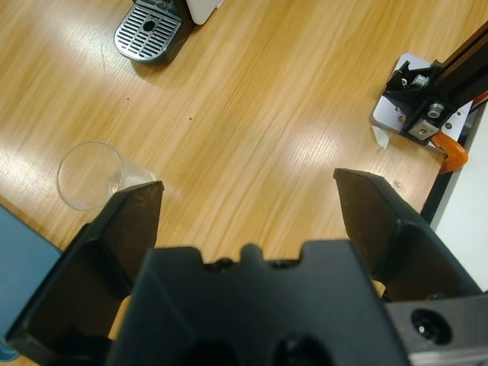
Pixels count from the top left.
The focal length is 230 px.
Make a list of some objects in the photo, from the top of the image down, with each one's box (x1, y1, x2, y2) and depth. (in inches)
- coffee machine: [114, 0, 223, 63]; 12.1 in
- black metal bracket: [383, 22, 488, 145]; 10.2 in
- orange clamp: [431, 130, 468, 174]; 10.8 in
- blue plastic container: [0, 205, 61, 362]; 11.9 in

